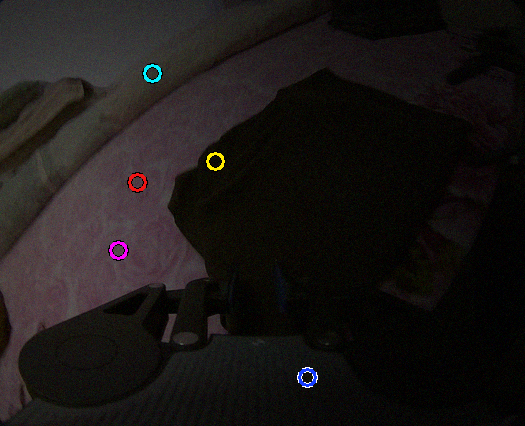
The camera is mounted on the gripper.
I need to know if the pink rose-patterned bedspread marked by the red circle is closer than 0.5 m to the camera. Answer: yep
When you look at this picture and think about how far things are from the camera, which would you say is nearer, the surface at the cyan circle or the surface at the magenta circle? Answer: the surface at the magenta circle
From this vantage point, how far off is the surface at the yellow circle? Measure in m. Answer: 0.281 m
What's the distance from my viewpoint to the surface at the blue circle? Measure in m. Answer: 0.046 m
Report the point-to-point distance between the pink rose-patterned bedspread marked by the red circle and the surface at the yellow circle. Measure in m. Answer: 0.188 m
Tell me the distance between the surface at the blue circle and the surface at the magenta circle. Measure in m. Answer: 0.327 m
